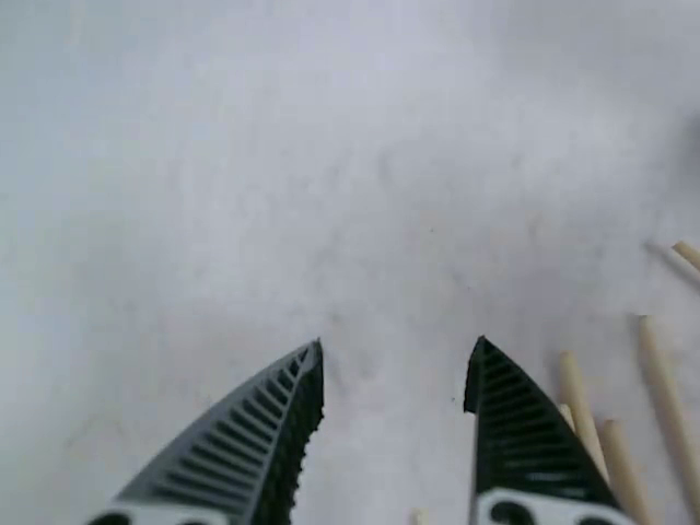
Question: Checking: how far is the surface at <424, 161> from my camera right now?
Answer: approximately 206 millimetres

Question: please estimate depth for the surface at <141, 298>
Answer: approximately 203 millimetres

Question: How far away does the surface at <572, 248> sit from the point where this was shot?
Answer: approximately 185 millimetres

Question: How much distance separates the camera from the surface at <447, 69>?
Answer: approximately 220 millimetres

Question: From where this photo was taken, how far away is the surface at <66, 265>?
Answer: approximately 213 millimetres

